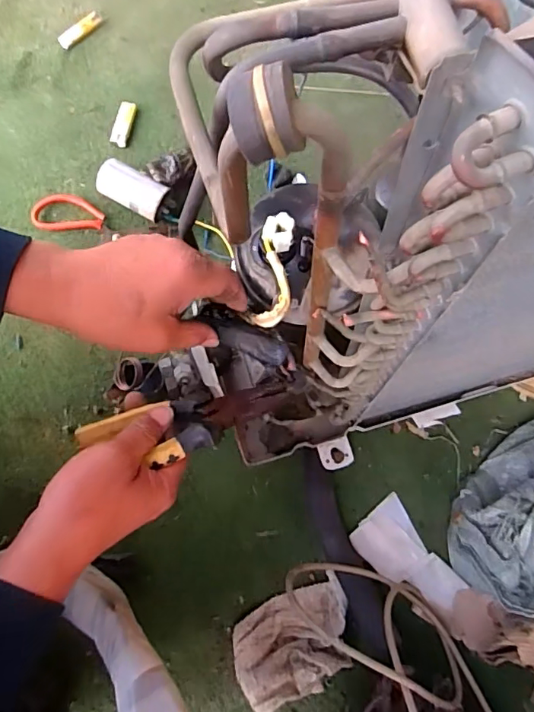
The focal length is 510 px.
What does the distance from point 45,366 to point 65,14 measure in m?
0.612

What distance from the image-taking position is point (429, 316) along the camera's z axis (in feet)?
0.970

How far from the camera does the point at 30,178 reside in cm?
73.1

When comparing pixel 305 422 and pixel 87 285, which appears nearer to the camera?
pixel 87 285

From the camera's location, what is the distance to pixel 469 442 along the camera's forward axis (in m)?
0.655

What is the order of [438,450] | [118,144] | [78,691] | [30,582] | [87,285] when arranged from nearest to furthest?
[30,582], [87,285], [78,691], [438,450], [118,144]

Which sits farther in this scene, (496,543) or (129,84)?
(129,84)

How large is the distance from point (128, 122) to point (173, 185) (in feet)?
0.470

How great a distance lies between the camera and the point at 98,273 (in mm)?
353

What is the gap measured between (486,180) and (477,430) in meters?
0.549

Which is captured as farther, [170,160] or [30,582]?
[170,160]

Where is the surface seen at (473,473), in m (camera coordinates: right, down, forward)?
(0.257, 0.146, 0.634)

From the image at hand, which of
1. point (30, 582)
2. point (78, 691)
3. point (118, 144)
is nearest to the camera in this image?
point (30, 582)

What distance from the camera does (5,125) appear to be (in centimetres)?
77.7

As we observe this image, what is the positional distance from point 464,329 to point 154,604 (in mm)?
463

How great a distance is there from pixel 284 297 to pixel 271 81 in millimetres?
213

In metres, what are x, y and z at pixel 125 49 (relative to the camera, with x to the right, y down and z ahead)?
(-0.231, -0.500, 0.830)

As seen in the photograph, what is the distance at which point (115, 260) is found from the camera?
14.22 inches

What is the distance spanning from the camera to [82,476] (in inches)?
13.39

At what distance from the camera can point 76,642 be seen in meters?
0.568

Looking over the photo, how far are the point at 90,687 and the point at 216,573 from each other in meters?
0.173

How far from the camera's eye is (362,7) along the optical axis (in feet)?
0.915

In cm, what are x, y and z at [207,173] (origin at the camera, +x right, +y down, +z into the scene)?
(-3.3, -10.0, 27.9)
